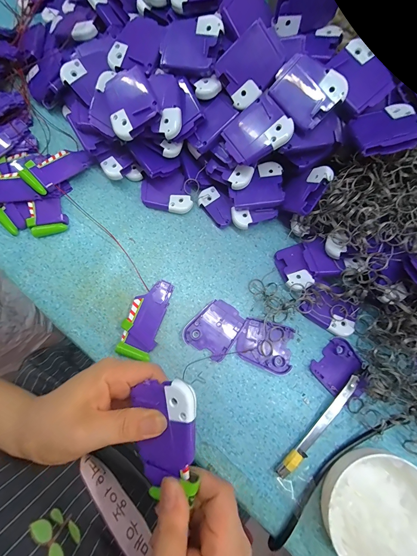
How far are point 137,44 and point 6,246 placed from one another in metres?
0.27

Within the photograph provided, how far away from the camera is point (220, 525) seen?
0.18 m

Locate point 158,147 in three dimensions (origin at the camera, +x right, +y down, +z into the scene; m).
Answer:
(-0.056, -0.145, 0.294)

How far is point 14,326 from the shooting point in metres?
0.64

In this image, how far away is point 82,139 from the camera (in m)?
0.30

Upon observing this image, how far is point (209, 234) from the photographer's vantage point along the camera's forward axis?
0.32m

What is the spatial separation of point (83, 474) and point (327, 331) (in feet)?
0.93

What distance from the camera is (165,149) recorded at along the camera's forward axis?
292mm

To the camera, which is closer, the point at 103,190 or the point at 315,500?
the point at 315,500

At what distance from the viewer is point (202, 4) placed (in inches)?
10.63

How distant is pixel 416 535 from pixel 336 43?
47.8 centimetres

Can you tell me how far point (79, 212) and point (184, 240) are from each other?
0.13m

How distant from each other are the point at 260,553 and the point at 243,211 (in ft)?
3.76

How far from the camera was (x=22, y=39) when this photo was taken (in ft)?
1.13

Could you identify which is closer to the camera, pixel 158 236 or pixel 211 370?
pixel 211 370

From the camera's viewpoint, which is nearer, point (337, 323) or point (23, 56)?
point (337, 323)

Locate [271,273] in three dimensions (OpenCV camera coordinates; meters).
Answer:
(0.075, -0.005, 0.316)

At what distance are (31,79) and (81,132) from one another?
14.2cm

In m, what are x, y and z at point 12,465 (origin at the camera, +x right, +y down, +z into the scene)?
(-0.157, 0.149, 0.211)

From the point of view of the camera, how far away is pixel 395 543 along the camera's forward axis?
0.779ft

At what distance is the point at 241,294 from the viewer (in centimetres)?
31.0
